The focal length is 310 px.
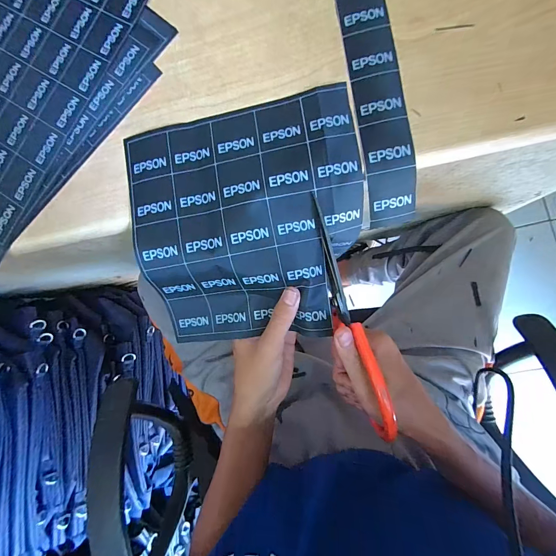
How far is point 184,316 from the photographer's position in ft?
1.020

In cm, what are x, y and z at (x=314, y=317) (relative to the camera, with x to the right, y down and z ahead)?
(3.2, 3.4, 27.1)

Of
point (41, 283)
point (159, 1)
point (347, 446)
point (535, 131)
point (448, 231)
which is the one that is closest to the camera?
point (535, 131)

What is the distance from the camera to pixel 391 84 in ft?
0.801

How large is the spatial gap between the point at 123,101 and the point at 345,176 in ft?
0.720

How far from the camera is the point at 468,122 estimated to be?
23.1 centimetres

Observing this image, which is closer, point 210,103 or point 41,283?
point 210,103

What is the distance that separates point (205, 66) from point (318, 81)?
104 mm

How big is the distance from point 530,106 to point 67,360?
0.789 metres

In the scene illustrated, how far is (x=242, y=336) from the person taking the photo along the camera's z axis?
295mm

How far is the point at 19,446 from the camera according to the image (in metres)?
0.512

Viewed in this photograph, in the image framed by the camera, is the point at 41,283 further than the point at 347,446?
Yes

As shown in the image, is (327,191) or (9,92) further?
(9,92)

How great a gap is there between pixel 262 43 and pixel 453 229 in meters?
0.465

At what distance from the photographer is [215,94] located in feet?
0.893

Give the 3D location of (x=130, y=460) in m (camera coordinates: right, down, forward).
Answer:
(-0.300, 0.372, 0.650)

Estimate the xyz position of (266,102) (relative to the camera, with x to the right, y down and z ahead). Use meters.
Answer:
(-0.010, -0.152, 0.264)

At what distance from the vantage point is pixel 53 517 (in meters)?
0.554

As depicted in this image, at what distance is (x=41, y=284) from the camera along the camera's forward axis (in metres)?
0.660

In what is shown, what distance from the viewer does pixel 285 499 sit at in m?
0.301

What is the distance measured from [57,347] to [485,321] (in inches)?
30.24

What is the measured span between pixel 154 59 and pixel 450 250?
0.502 metres

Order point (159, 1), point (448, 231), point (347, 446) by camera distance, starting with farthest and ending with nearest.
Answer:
point (448, 231) → point (347, 446) → point (159, 1)
